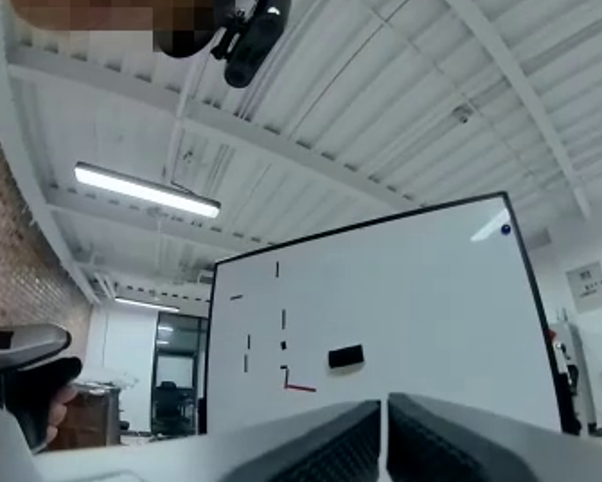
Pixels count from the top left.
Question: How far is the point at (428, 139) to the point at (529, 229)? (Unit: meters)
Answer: Estimated: 2.68 m.

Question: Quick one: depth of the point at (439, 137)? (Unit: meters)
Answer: That's 1.99 m.

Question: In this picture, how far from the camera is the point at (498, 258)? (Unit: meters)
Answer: It's about 0.63 m away.

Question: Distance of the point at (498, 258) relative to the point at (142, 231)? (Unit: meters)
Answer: About 3.52 m apart.

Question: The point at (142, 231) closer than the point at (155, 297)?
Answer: Yes

